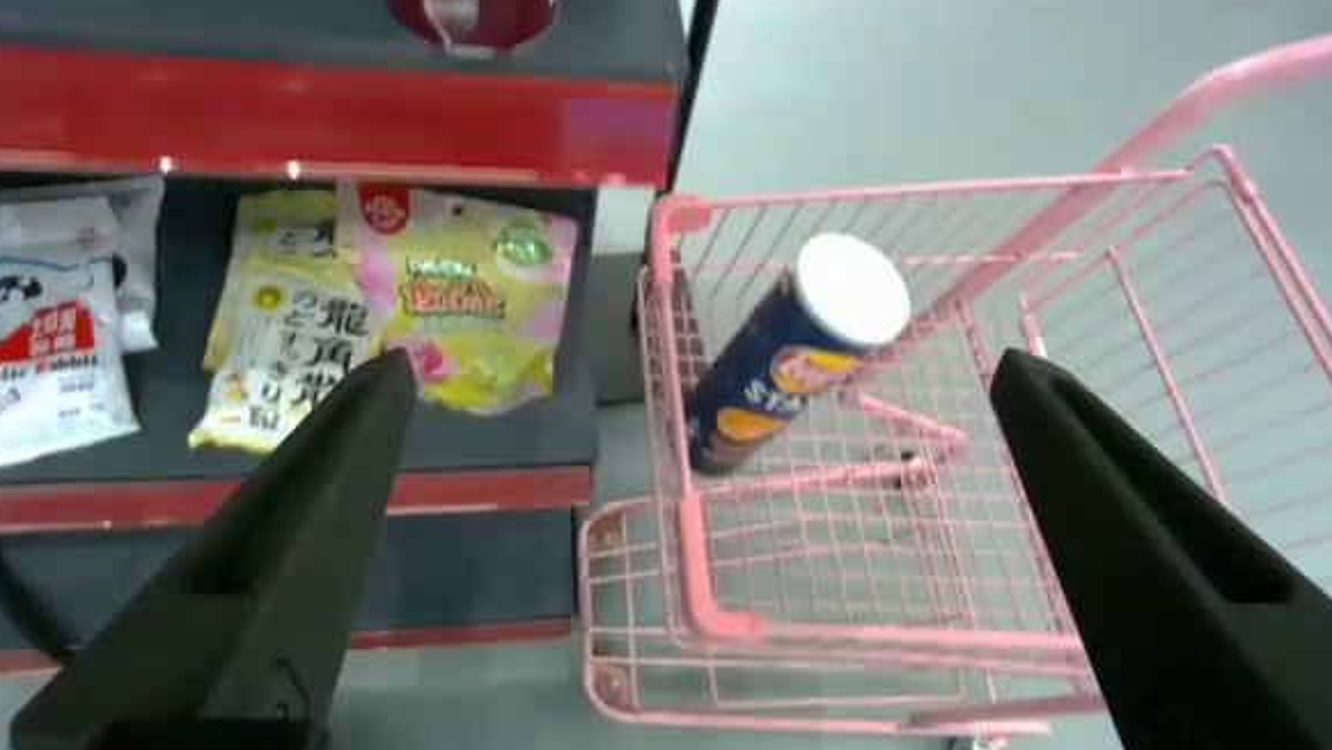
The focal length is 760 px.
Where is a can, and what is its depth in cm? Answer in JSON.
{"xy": [831, 313], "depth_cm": 39.9}
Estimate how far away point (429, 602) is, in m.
0.989
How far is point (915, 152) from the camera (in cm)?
170.4
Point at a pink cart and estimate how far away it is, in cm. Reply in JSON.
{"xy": [819, 592], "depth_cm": 113.3}
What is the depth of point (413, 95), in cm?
27.7
